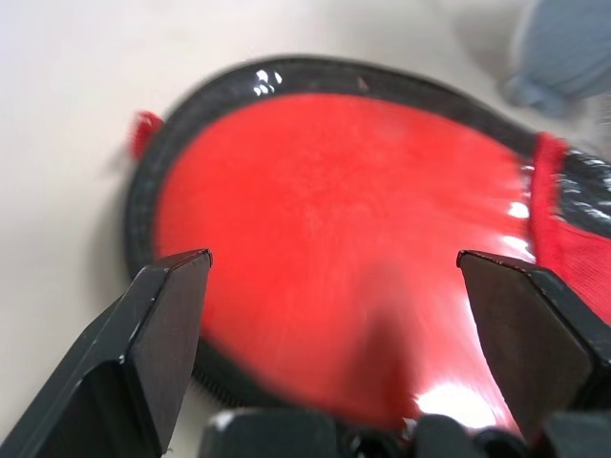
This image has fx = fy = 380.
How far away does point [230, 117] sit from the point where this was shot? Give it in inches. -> 6.3 inches
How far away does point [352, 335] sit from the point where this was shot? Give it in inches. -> 4.7 inches
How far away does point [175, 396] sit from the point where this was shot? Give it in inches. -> 2.9 inches
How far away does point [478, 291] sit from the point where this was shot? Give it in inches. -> 3.7 inches
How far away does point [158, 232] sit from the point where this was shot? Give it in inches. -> 5.0 inches
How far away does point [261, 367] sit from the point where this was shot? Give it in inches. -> 4.3 inches
